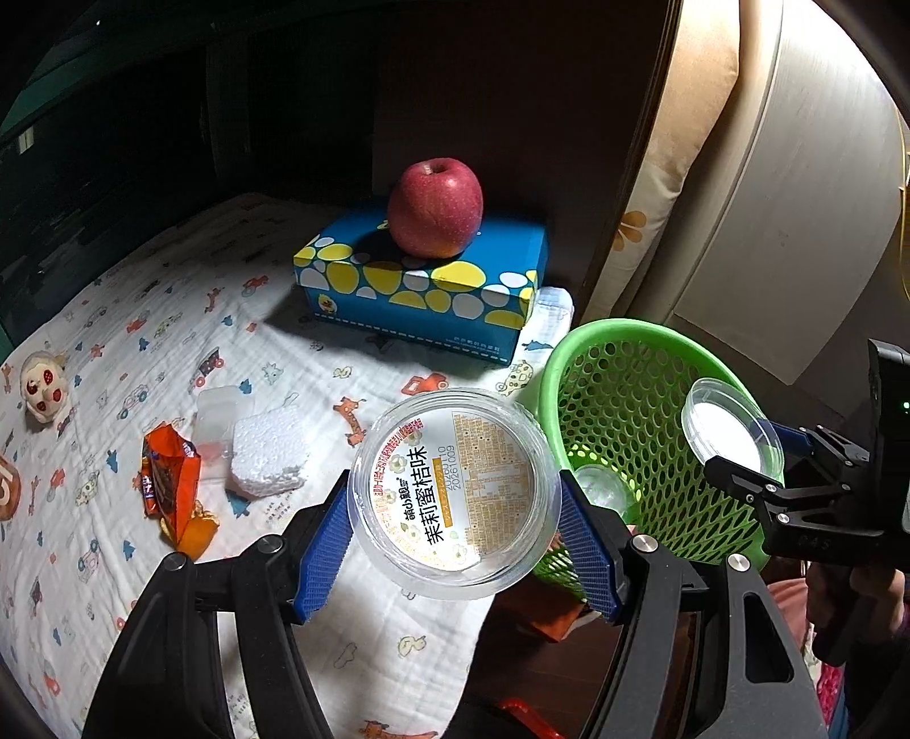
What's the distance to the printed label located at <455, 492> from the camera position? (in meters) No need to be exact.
0.11 m

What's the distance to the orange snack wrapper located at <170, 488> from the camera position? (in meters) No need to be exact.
0.18 m

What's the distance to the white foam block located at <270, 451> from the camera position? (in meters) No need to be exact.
0.23 m

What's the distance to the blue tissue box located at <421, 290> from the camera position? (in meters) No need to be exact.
0.28 m

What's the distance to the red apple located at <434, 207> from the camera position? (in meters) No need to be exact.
0.24 m

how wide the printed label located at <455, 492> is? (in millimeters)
53 mm

